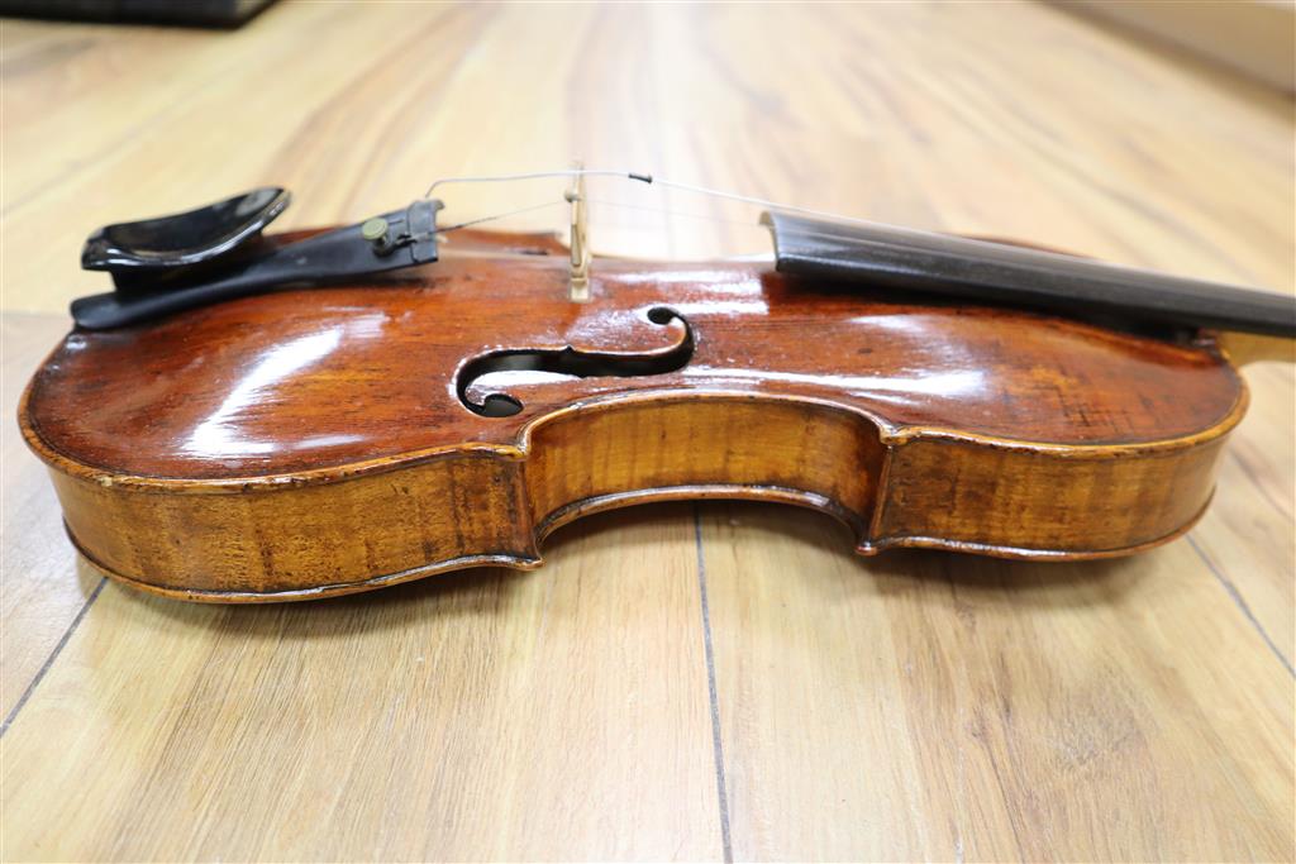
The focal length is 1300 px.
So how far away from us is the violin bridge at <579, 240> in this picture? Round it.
Depth: 37cm.
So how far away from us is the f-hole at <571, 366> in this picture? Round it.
Depth: 36cm.
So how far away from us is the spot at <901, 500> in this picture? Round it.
Depth: 36cm.
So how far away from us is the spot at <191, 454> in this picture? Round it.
Depth: 32cm.
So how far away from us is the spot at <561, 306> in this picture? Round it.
Depth: 38cm.
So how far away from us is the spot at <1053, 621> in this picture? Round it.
Depth: 38cm.
